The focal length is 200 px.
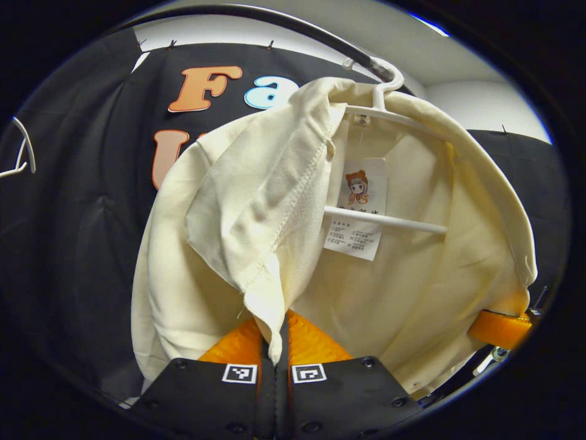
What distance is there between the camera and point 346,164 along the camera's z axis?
15.9 cm

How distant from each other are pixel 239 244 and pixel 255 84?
2.958 ft

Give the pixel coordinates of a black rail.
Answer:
[314, 33]

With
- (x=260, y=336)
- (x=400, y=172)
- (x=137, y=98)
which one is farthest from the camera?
(x=137, y=98)

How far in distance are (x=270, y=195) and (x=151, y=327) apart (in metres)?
0.257

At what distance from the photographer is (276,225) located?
0.366 ft

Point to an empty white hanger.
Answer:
(22, 161)

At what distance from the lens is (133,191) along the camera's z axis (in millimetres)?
692

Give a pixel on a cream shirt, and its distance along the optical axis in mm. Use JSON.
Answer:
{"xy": [409, 281], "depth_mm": 136}

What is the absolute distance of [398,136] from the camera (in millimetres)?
133

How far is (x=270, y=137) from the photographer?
0.406ft

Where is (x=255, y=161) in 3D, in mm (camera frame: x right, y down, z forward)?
(-24, -44, 123)

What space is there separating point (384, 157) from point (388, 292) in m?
0.129

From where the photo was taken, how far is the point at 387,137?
0.137 metres

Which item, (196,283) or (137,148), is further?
(137,148)

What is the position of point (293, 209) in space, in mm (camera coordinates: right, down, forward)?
(0, -7, 112)

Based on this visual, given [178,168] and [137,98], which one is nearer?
[178,168]

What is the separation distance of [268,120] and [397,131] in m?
0.106

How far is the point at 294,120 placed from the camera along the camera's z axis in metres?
0.115

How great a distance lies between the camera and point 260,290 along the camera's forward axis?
10.4cm
